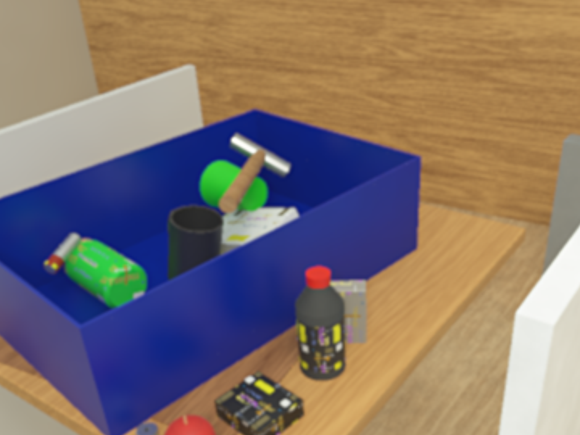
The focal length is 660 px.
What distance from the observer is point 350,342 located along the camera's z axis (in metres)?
0.912

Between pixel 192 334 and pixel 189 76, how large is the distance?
85.3 centimetres

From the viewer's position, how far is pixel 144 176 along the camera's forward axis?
46.55 inches

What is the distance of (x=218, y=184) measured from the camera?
1.122m

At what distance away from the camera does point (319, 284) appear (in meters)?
0.801

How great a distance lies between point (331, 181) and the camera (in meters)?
1.230

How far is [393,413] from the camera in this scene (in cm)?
206.7

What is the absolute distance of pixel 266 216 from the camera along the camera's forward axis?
3.536 feet

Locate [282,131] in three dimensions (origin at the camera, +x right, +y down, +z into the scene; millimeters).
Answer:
(-13, -163, 1280)

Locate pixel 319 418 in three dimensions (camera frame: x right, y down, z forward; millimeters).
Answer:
(36, 244, 791)

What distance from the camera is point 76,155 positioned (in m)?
1.333

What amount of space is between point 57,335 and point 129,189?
1.442ft

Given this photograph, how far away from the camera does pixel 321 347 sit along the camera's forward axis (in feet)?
2.704

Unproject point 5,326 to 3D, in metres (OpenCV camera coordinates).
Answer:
(-0.400, 0.153, 0.936)

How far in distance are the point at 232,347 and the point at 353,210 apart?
26.9cm
